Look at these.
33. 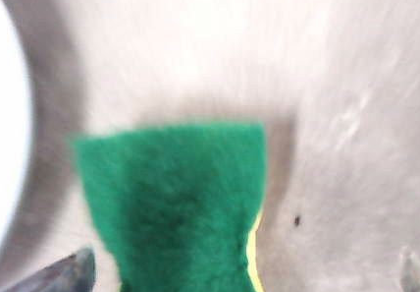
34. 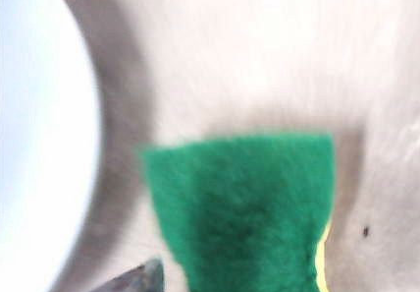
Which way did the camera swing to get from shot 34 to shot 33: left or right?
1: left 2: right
2: right
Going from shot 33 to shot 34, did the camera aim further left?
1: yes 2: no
1: yes
